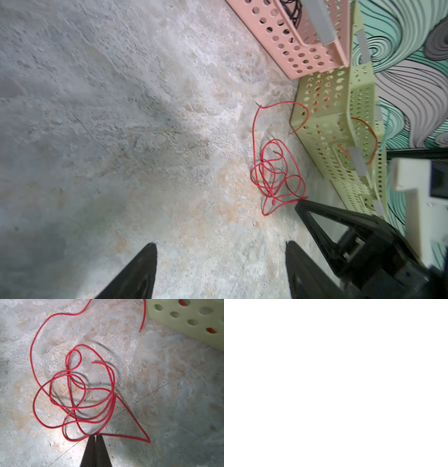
[request] How far left or right, up or down, and forward or back must the fingertips move to reach the green basket at x=195, y=306? Round it.
[reply] right: 0.07 metres, up: 0.09 metres, forward: 0.03 metres
